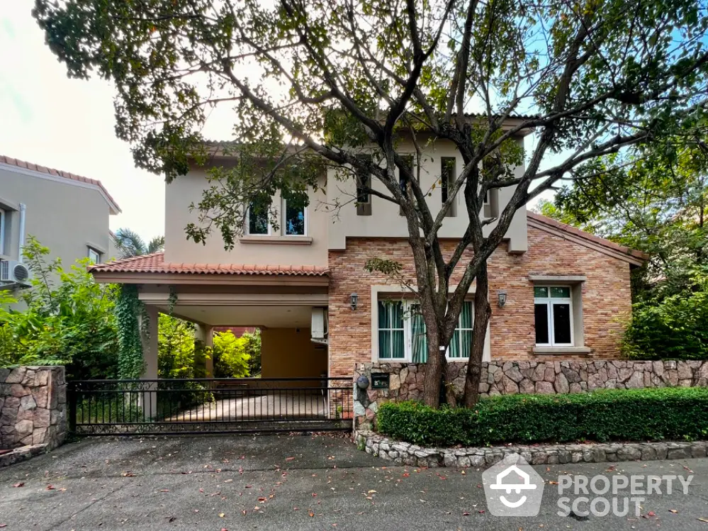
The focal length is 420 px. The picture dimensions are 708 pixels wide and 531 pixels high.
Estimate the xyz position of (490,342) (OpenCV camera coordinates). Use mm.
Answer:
(3023, 1716, 9406)

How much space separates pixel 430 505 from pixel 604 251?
312 inches

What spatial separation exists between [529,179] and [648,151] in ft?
6.16

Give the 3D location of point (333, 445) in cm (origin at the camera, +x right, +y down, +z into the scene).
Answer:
(-34, 301, 708)

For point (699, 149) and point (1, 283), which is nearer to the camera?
point (699, 149)

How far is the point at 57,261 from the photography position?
11047 millimetres

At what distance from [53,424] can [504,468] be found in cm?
718

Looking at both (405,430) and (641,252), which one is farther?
(641,252)

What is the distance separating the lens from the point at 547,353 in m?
9.57

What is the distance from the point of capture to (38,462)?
6.37 meters

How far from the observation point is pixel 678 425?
673 cm

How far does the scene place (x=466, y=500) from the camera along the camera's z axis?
4.84 meters

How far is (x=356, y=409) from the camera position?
7.30 m

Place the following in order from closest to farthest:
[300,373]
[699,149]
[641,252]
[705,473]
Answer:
[705,473]
[699,149]
[641,252]
[300,373]

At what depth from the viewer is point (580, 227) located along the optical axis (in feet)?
50.5

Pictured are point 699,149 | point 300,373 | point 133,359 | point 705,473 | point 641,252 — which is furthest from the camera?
point 300,373

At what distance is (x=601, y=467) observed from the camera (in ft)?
19.5

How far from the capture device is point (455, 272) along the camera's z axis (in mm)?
9570

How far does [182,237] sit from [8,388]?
4342 mm

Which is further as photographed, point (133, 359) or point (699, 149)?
point (133, 359)

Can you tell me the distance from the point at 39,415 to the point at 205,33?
6600 millimetres

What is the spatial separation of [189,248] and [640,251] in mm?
11073

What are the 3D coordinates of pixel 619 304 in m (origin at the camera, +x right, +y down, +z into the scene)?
(6.23, 0.91, 9.93)
